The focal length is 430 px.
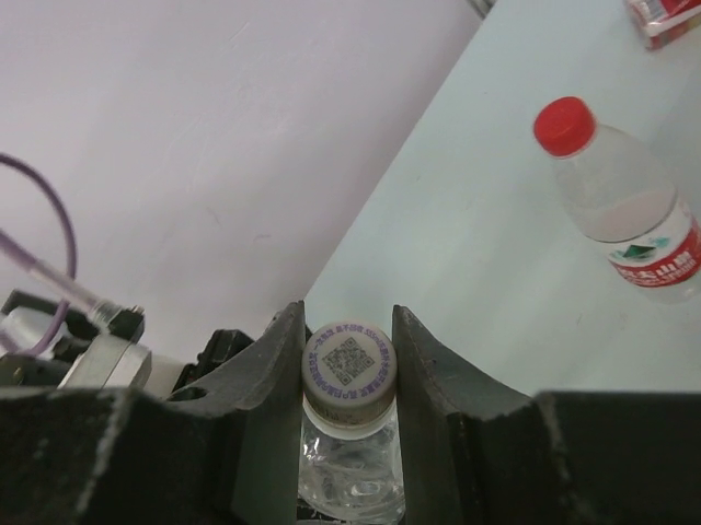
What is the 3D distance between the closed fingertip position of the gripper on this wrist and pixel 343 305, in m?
0.582

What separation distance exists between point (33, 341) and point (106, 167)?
1.078 feet

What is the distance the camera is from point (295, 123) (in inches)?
30.14

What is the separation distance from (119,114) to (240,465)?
0.722 meters

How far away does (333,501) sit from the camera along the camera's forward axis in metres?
0.182

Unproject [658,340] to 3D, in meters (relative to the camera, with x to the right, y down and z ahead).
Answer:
(0.260, 0.064, 0.362)

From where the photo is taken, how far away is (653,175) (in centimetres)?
26.8

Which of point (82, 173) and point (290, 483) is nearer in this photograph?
point (290, 483)

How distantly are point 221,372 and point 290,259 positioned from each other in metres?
0.771

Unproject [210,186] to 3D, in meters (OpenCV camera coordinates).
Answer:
(-0.250, -0.137, 0.741)

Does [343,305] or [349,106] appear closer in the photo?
[343,305]

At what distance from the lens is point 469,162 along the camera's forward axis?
648mm

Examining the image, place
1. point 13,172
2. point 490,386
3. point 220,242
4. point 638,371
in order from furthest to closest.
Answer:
point 220,242
point 13,172
point 638,371
point 490,386

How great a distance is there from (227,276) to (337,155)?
0.311 metres

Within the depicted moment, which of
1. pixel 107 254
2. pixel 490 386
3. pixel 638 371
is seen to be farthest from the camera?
pixel 107 254

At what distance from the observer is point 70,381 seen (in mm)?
180

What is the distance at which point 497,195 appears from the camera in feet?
1.889

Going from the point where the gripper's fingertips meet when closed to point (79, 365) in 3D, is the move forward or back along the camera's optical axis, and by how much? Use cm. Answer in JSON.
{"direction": "forward", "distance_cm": 3.4}

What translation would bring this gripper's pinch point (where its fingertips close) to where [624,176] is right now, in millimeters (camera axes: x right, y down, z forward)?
(167, -72, 112)

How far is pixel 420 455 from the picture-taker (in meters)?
0.093

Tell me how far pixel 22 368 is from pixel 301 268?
0.643 metres

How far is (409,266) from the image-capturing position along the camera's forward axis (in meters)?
0.648

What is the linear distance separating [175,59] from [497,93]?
50.3cm

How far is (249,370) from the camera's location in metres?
0.089

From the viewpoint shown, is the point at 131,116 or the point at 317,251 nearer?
the point at 131,116

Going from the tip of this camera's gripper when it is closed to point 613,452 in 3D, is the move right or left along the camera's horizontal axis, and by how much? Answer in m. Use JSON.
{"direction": "right", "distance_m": 0.020}

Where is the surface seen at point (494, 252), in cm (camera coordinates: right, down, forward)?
(17.5, -1.7, 53.9)
